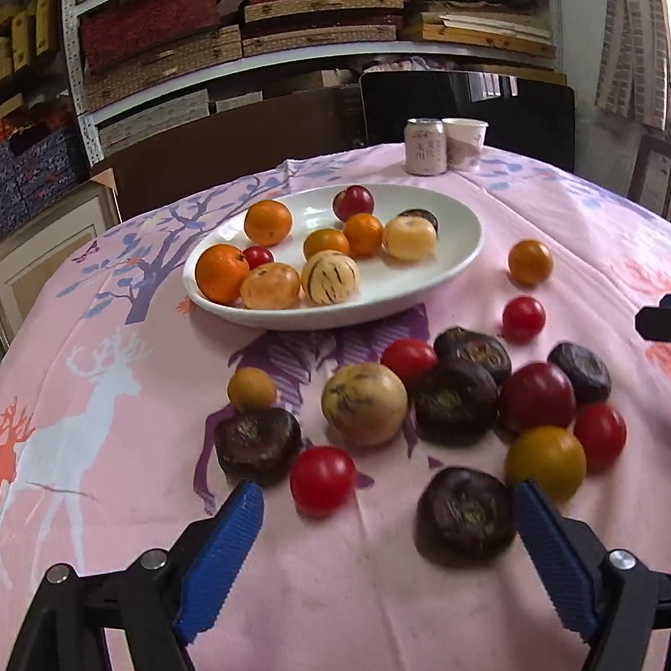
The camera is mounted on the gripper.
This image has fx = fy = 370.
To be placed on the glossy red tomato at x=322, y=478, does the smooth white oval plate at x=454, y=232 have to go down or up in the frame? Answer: down
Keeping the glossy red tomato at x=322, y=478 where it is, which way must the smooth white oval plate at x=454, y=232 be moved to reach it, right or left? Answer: left
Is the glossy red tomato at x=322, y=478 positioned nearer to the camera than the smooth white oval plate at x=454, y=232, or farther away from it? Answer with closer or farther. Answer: closer
